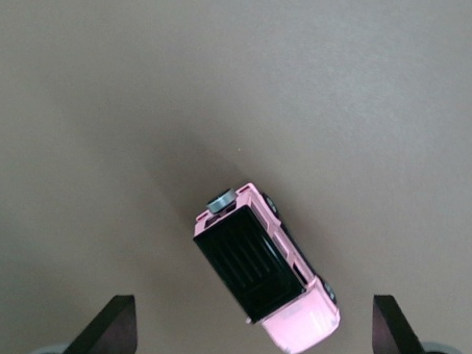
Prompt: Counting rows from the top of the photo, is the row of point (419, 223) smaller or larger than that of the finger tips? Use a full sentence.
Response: The row number is smaller for point (419, 223).

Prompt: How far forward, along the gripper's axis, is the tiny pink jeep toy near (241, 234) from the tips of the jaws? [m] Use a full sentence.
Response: The gripper's remaining advance to be level with the tiny pink jeep toy is 0.091 m.

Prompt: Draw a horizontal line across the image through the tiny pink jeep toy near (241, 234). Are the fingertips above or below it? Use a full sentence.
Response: The fingertips appear below the tiny pink jeep toy near (241, 234) in the image.

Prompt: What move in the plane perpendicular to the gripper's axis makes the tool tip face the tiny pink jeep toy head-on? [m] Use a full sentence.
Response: The lateral and vertical move bringing the gripper in line with the tiny pink jeep toy is 0.015 m to the left and 0.001 m up.

